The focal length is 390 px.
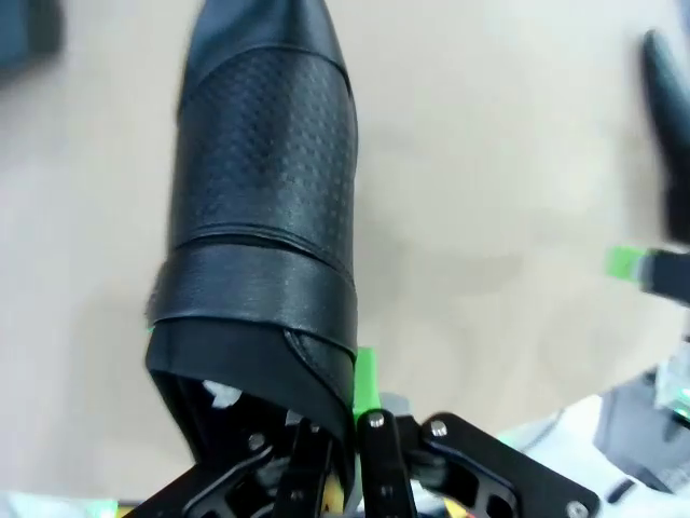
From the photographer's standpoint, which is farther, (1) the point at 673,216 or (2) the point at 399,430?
(1) the point at 673,216

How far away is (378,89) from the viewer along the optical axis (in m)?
0.283

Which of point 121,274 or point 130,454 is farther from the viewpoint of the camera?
point 130,454

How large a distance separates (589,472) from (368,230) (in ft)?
1.608

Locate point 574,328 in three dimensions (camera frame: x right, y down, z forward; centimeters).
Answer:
(24.8, 7.0, 37.6)

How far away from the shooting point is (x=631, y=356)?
413 mm

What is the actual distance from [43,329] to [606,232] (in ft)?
1.840

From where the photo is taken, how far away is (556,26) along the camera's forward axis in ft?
0.989

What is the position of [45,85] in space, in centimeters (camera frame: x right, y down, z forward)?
(-24.4, -14.5, 22.4)

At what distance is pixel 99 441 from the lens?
11.37 inches

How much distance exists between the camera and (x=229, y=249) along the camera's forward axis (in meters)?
0.105

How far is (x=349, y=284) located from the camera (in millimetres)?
125

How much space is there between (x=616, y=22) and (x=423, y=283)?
0.391 m

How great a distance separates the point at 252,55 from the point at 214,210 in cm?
5.8

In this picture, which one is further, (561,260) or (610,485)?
(610,485)

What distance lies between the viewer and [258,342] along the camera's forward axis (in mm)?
99

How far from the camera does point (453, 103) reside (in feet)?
0.978
